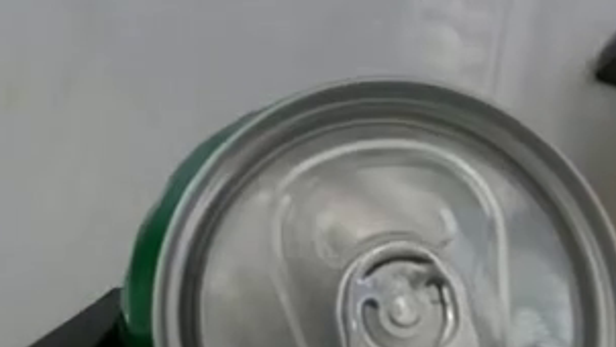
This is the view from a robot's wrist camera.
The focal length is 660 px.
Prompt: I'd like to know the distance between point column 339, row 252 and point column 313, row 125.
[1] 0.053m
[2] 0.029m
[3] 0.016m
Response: [3]

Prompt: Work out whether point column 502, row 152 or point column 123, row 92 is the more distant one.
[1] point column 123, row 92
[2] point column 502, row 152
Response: [1]

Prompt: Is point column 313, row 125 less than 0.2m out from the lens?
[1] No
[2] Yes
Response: [2]

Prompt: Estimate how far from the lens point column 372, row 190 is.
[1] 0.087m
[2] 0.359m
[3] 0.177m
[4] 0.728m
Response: [1]

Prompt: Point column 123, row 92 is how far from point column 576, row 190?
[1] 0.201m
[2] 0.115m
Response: [1]

